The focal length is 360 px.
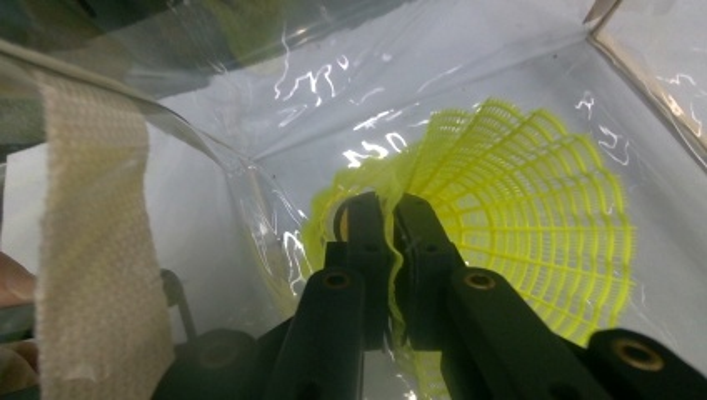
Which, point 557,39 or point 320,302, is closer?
point 320,302

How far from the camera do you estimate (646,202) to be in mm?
194

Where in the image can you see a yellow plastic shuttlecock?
[536, 219]

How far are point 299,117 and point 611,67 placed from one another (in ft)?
0.65

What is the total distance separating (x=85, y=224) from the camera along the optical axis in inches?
2.50

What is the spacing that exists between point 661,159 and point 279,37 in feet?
0.82

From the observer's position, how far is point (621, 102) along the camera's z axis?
215mm

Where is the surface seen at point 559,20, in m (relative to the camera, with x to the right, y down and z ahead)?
(0.138, -0.119, 0.240)

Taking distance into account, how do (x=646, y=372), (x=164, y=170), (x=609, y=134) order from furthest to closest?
(x=164, y=170) → (x=609, y=134) → (x=646, y=372)

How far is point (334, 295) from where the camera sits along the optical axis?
6.6cm

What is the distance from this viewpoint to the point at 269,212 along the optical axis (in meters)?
0.21

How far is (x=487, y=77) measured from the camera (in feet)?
0.76

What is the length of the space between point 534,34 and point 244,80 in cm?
19.8

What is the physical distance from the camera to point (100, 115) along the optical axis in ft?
0.21

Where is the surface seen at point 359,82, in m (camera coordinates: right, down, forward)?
(0.004, -0.078, 0.241)

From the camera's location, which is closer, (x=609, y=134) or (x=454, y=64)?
(x=609, y=134)

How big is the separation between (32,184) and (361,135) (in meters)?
0.23

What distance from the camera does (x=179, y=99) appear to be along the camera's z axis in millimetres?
252
